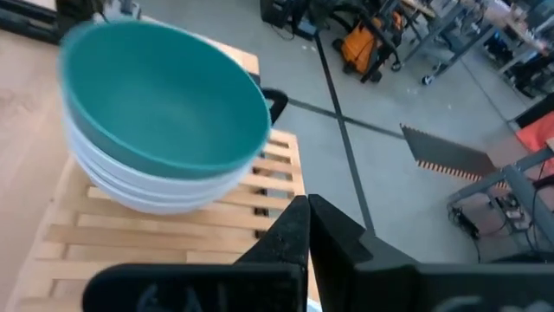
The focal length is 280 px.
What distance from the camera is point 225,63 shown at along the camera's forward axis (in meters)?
0.265

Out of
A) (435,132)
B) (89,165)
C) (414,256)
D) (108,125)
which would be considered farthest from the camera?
(435,132)

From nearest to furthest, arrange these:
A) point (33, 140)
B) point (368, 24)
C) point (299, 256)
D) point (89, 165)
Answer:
point (299, 256), point (89, 165), point (33, 140), point (368, 24)

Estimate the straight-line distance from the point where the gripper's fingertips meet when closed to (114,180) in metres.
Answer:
0.134

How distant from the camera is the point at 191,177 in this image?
17.6 centimetres

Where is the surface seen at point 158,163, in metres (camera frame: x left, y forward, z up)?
(0.070, 0.162, -0.003)

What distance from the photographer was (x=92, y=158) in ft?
0.573

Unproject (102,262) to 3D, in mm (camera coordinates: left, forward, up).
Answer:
(144, 227, -85)

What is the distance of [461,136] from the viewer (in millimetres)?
3202

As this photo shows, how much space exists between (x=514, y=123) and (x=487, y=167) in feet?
6.684

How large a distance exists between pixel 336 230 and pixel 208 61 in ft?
0.774

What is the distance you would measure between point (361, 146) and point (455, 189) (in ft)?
3.433

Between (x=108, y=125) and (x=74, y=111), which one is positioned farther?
(x=108, y=125)

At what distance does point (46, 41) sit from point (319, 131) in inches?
69.55

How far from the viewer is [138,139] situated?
0.230 m

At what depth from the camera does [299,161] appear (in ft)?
1.287

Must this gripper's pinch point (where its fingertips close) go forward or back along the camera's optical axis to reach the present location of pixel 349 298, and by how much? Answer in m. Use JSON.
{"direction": "back", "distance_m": 0.049}

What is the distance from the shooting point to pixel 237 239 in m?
0.290

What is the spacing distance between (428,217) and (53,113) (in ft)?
7.511

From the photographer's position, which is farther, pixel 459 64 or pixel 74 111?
pixel 459 64

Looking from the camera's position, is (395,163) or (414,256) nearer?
(414,256)

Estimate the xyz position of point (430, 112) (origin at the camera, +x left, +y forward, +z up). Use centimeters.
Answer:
(-175.2, 320.7, 52.5)

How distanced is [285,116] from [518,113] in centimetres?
495.2

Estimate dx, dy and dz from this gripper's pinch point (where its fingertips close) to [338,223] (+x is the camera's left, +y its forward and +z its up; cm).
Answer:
(-0.6, -3.1, 0.0)

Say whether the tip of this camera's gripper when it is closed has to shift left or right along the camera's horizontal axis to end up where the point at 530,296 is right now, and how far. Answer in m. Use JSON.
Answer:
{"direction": "right", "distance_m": 0.021}

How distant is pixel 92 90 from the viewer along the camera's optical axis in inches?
7.98

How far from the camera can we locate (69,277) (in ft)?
0.697
